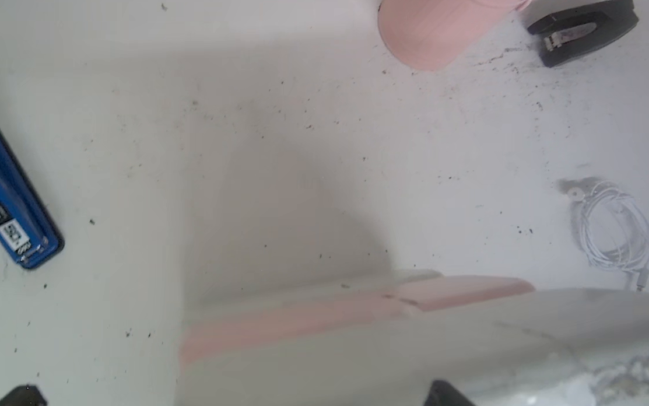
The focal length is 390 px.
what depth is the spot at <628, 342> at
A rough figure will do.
About 15 centimetres.
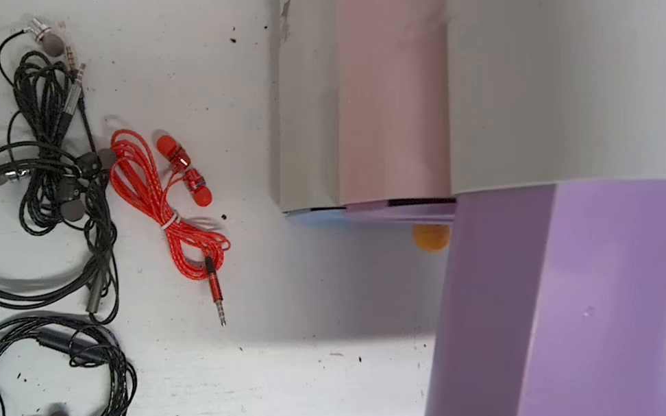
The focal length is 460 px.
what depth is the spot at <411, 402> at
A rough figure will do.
About 36 centimetres.
